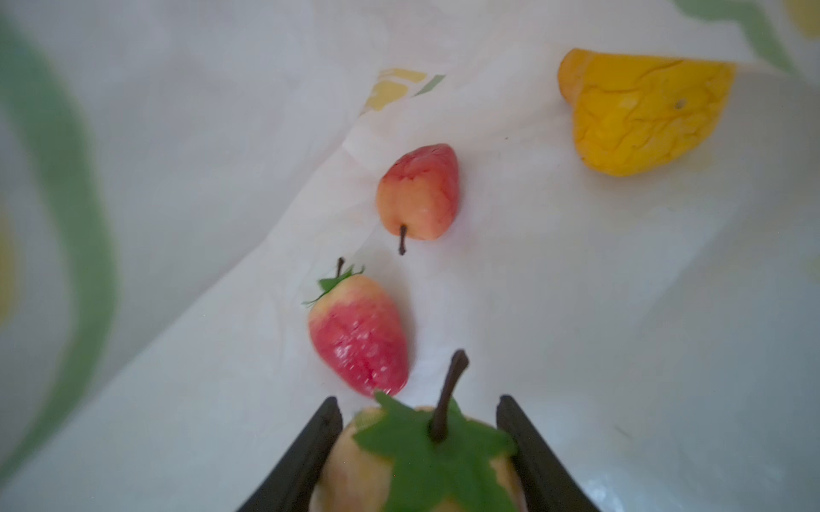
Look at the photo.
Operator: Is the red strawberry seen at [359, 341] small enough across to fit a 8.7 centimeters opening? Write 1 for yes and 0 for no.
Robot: 1
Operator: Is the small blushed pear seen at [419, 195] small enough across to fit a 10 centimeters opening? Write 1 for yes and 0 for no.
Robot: 1
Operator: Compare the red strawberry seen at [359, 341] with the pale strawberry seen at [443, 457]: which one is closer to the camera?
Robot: pale strawberry
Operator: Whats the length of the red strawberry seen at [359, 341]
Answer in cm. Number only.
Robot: 7.0
